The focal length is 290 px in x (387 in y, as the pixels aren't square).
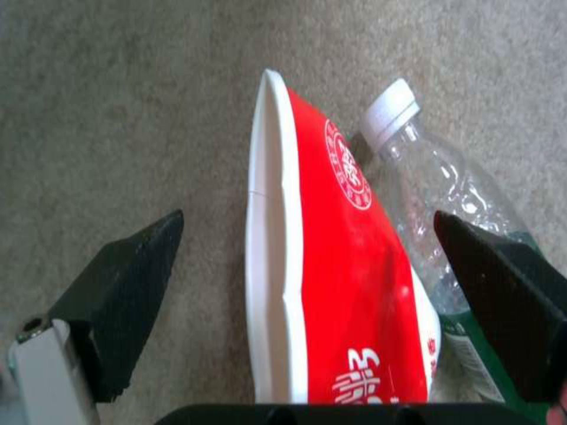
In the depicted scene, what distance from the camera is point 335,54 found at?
0.702ft

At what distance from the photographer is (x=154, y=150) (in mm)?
176

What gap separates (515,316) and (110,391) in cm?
11.3

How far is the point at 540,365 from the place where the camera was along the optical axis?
7.3 centimetres

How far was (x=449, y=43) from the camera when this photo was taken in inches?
9.56

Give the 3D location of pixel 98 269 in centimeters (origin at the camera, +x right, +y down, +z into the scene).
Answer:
(-5.2, 1.2, 7.9)

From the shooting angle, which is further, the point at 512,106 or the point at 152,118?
the point at 512,106

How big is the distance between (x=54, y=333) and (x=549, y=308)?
0.390 ft

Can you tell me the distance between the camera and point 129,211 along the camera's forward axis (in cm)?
16.9

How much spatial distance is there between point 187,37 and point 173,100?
0.035m

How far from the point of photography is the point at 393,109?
0.550 feet

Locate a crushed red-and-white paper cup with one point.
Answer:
(331, 260)

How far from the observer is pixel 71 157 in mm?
167

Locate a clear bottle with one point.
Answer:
[440,195]

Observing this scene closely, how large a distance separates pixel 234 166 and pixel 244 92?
40mm

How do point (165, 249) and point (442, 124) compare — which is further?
point (442, 124)

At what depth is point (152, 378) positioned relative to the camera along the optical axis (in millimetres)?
162

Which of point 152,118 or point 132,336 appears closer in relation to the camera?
point 132,336

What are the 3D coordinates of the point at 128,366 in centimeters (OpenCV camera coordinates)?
(-4.5, 3.3, 8.1)
